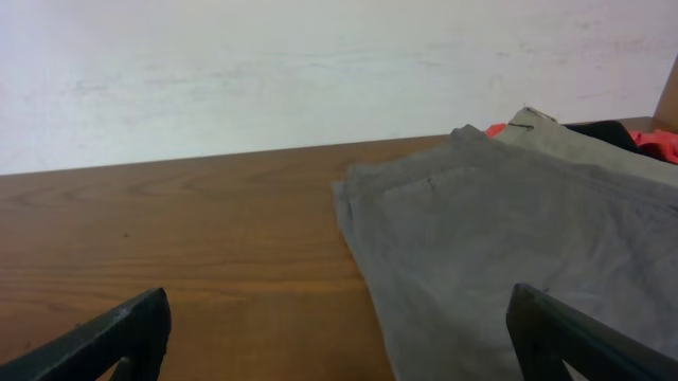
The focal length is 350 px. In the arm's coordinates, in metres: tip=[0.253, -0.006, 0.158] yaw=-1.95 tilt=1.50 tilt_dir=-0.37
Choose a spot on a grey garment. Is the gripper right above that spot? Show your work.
Grey garment: pixel (474, 217)
Going straight down, the gripper lands: below the picture
Gap right in the picture ≈ 0.129 m
Gap up in the picture ≈ 0.240 m
Picture right, in the arm's axes = (cos(yaw), sin(yaw)) = (cos(-1.95), sin(-1.95)) = (-0.370, -0.929)
Picture up, in the arm's axes = (-sin(yaw), cos(yaw)) = (0.929, -0.370)
Move = gap right × picture right + gap up × picture up = 0.129 × (-0.370, -0.929) + 0.240 × (0.929, -0.370) = (0.175, -0.209) m
New position = tip + move = (0.253, -0.006) + (0.175, -0.209) = (0.428, -0.215) m
Distance to move = √(0.175² + (-0.209)²) = 0.273 m
Lined up (within 0.02 m)? 0.273 ≥ 0.02, so no
